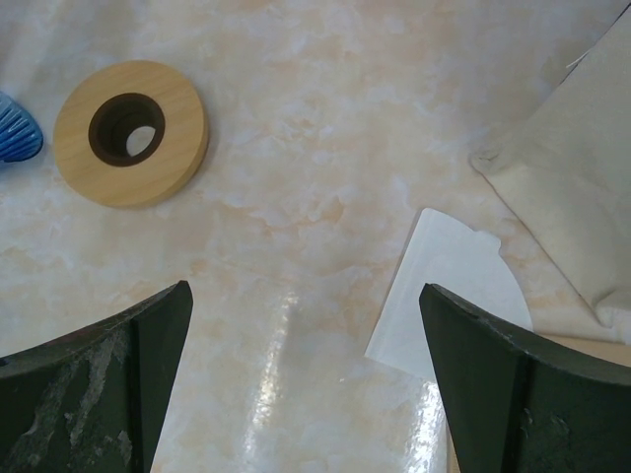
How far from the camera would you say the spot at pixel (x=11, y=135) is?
30.9 cm

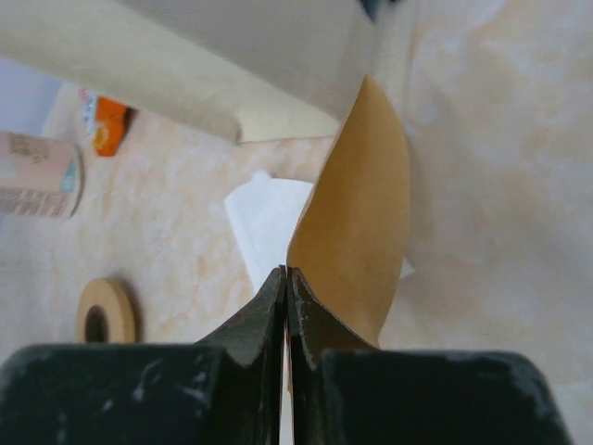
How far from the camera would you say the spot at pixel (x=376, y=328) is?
18.6 cm

